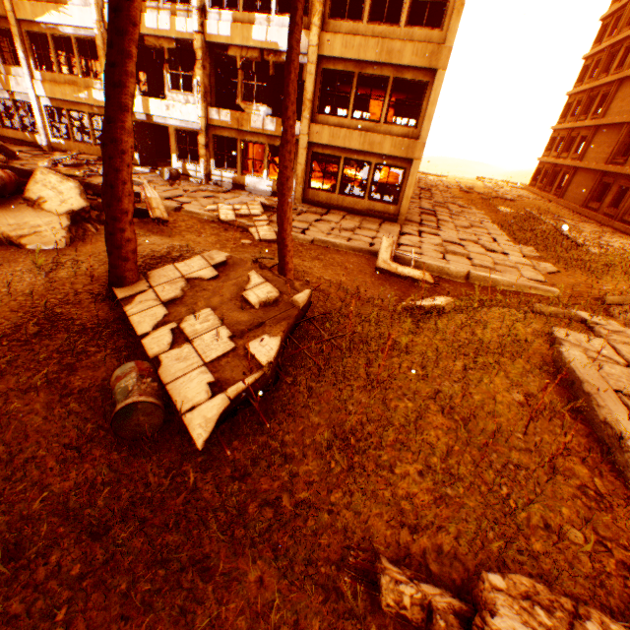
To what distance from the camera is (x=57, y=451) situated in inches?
128

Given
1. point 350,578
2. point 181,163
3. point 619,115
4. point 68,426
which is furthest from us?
point 619,115

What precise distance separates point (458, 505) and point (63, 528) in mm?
3550

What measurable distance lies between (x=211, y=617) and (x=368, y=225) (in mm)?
12573

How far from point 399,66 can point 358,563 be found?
1506 cm

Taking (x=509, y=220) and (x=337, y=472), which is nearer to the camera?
(x=337, y=472)

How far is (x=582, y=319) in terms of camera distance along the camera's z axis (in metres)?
6.29

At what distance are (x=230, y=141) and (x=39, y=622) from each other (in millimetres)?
28919

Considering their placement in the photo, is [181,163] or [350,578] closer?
[350,578]

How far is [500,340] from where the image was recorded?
477 cm

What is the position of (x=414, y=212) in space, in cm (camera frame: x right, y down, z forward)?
(537, -553, 1694)

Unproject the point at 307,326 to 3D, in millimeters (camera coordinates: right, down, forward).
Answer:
(-131, 201, 5594)

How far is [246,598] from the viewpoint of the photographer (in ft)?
8.23

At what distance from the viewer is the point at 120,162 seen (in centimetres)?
461

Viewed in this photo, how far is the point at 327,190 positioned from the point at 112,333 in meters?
12.1

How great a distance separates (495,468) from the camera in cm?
316

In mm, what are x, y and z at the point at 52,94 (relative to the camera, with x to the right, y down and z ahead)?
(-13481, -11357, 16188)

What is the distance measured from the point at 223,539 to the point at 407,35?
15503 mm

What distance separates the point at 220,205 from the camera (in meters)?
12.1

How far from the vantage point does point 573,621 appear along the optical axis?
1.91 metres

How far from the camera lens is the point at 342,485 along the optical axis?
3100 mm

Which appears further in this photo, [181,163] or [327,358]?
[181,163]

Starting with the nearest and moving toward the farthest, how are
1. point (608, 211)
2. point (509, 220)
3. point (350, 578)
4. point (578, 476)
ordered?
1. point (350, 578)
2. point (578, 476)
3. point (509, 220)
4. point (608, 211)
